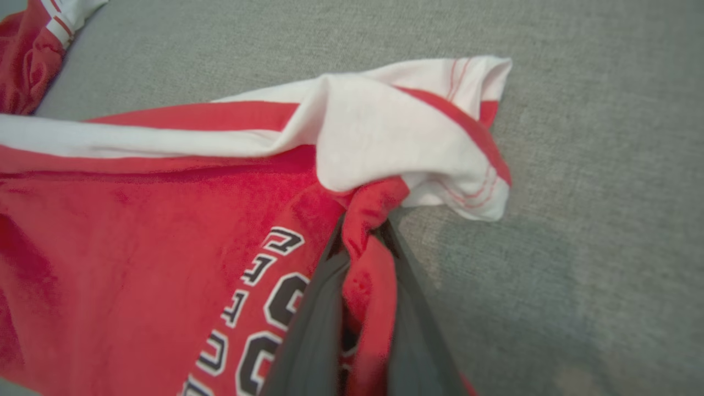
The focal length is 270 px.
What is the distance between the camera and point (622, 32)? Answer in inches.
That's 3.5 in.

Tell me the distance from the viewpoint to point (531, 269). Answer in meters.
Roughly 0.078 m.

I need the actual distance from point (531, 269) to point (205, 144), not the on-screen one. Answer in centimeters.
Approximately 13.1 cm.

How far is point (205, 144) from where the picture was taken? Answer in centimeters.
Approximately 11.8 cm.

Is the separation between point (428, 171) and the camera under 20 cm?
yep

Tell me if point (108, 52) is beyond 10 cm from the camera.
yep

